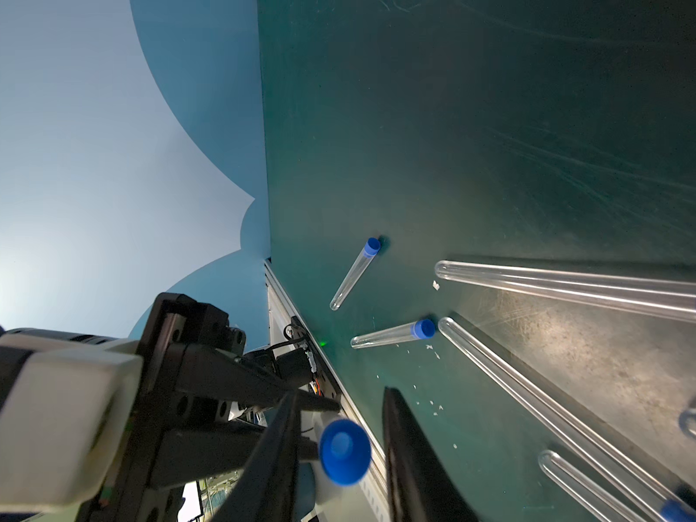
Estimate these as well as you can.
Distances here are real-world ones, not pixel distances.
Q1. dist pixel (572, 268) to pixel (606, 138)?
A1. Approx. 63mm.

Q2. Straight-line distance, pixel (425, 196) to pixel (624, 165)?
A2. Approx. 126mm.

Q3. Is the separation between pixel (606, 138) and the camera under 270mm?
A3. Yes.

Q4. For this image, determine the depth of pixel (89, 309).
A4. Approx. 630mm.

